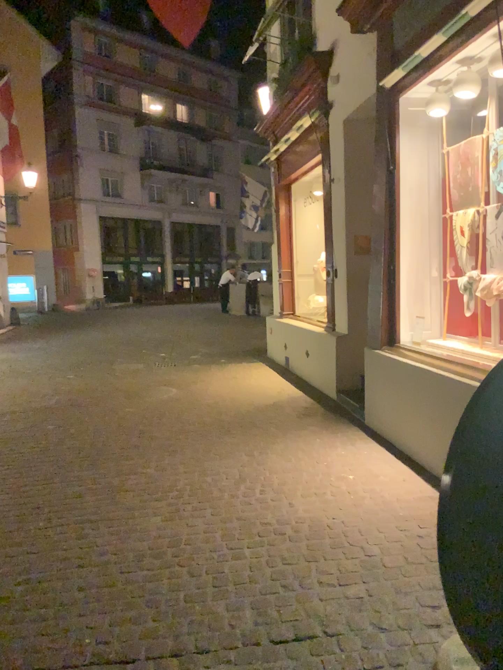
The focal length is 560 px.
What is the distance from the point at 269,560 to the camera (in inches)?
111

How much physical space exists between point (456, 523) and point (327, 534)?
1.76 m

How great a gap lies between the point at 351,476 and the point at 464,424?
2576 mm

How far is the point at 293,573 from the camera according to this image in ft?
8.80

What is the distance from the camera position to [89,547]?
123 inches

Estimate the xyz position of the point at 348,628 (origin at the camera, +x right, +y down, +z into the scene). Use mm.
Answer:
(400, 1226, 2281)

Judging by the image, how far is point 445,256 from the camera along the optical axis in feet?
14.2

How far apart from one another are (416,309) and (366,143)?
154 cm

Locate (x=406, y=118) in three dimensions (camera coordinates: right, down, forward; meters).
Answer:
(1.27, -1.71, 4.55)

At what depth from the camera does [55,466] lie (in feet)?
14.7

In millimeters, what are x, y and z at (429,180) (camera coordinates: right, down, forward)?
(1435, -1178, 4477)

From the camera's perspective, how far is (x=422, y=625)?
7.32 ft

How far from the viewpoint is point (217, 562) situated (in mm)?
2830

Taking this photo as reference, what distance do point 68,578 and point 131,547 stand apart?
37 centimetres

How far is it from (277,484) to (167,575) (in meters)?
1.20

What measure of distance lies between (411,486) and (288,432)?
61.0 inches

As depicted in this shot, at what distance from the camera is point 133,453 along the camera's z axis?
4680 mm

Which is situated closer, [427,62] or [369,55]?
[427,62]

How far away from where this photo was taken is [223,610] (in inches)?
96.5
